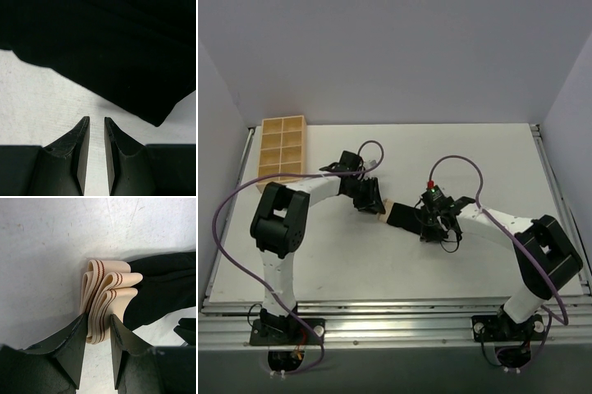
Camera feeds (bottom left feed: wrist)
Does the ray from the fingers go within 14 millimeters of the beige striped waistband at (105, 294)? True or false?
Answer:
False.
